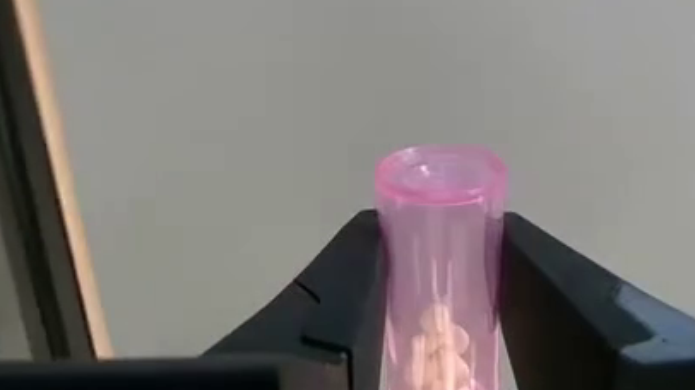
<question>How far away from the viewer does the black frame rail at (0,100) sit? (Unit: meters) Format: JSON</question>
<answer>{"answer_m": 0.170}</answer>
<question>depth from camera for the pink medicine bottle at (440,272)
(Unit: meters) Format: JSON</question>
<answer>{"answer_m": 0.101}</answer>
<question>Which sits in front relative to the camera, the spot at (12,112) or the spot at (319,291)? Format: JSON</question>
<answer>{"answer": "spot at (319,291)"}</answer>
